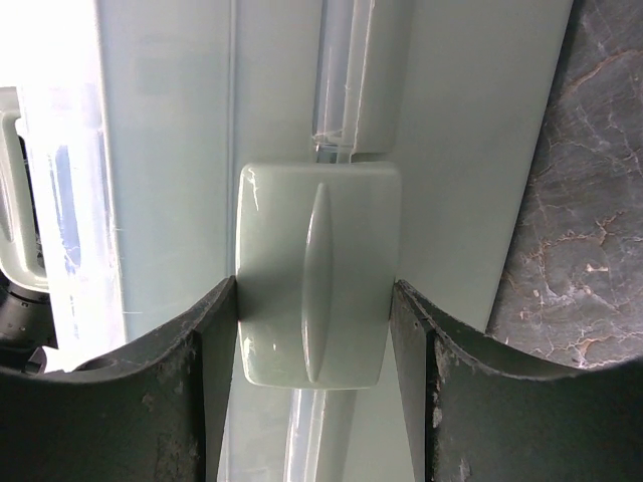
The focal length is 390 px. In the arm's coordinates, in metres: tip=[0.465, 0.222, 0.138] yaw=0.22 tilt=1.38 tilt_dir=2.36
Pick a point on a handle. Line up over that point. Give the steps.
Handle: pixel (18, 250)
Where the gripper would land: (314, 288)
Offset right in the picture ≈ -0.201 m
Offset up in the picture ≈ 0.027 m
Picture right, in the arm's axes = (cos(yaw), sin(yaw)) = (cos(0.22), sin(0.22)) = (0.976, 0.218)
Picture up, in the arm's axes = (-sin(yaw), cos(yaw)) = (-0.218, 0.976)
Move = offset right × picture right + offset up × picture up = -0.201 × (0.976, 0.218) + 0.027 × (-0.218, 0.976) = (-0.202, -0.017) m
Target = tip + move = (0.465, 0.222) + (-0.202, -0.017) = (0.263, 0.205) m
Length of the move = √((-0.202)² + (-0.017)²) = 0.203 m
Lined up before the move (within 0.02 m)? 0.203 ≥ 0.02, so no
